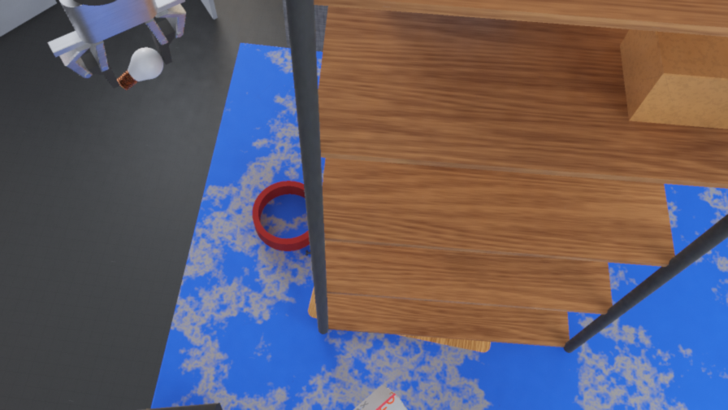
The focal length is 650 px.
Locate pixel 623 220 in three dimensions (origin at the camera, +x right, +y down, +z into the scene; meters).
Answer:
(0.226, 0.013, 0.568)

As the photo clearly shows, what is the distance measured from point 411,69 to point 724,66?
0.646 feet

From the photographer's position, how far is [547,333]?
81.0 centimetres

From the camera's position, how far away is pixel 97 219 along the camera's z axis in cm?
173.0

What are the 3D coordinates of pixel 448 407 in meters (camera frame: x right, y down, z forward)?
(0.101, 0.240, 0.772)

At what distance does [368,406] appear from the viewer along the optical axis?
52.9 cm

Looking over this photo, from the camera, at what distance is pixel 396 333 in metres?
0.803

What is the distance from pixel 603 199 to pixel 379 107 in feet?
0.819

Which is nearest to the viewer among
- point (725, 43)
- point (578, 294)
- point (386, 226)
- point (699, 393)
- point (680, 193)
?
point (725, 43)

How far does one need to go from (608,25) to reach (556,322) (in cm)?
57.7

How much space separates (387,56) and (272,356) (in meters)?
0.456

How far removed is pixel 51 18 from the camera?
2.021 m

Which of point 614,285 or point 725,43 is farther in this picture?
point 614,285

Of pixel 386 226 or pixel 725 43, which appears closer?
pixel 725 43

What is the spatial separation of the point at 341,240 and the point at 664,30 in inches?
12.42

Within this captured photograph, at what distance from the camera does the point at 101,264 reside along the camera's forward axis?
5.493 feet

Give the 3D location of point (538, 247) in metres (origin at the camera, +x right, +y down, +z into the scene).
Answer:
(0.148, 0.036, 0.554)

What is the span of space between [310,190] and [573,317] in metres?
0.500

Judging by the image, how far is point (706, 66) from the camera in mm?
401

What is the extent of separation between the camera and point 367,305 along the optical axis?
0.817m

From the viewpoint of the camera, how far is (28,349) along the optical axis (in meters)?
1.573

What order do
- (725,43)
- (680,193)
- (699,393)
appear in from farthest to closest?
1. (680,193)
2. (699,393)
3. (725,43)
